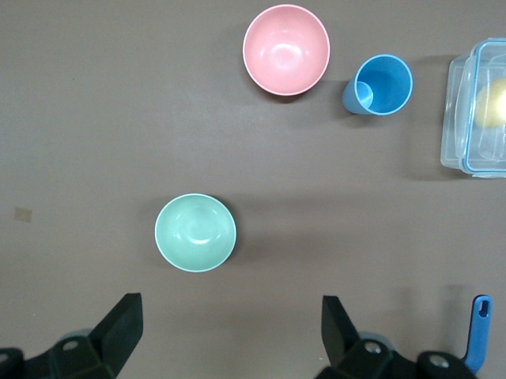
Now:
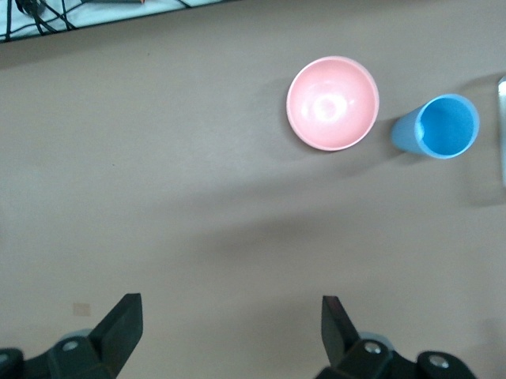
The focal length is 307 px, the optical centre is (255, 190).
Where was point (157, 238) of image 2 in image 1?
[106, 157]
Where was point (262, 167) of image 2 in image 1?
[215, 106]
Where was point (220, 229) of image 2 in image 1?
[167, 159]
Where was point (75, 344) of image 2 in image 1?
on the gripper
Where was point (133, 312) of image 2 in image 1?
on the gripper
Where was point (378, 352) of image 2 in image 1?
on the gripper
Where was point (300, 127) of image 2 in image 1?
[255, 70]
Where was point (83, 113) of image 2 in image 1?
[50, 23]
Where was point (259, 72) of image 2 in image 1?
[226, 13]
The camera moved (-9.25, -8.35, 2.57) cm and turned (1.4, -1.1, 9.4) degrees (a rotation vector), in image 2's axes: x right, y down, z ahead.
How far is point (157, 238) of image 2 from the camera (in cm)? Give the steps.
Match in image 1: (106, 157)
Lens distortion: small
Corrected for the turn = (106, 157) rotated by (-1.4, 1.1, -9.4) degrees = (111, 189)
Shift in y = 189 - 238 = -49 px
Pixels from centre = 189 - 190 = -1 px
Depth = (focal length · move down - pixels from centre · move ahead) / shift = (307 · (-8.35) - (-1) · 2.57) / (-49) = (-2563.45 - (-2.57)) / (-49) = -2560.88 / (-49) = 52.3 cm
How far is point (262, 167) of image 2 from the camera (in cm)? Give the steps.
Match in image 1: (215, 106)
Lens distortion: small
Corrected for the turn = (215, 106) rotated by (-1.4, 1.1, -9.4) degrees = (209, 121)
Shift in x = 209 - 262 = -53 px
Pixels from centre = 209 - 255 = -46 px
Depth = (focal length · move right - pixels from centre · move ahead) / shift = (307 · (-9.25) - (-46) · 2.57) / (-53) = (-2839.75 - (-118.22)) / (-53) = -2721.53 / (-53) = 51.3 cm
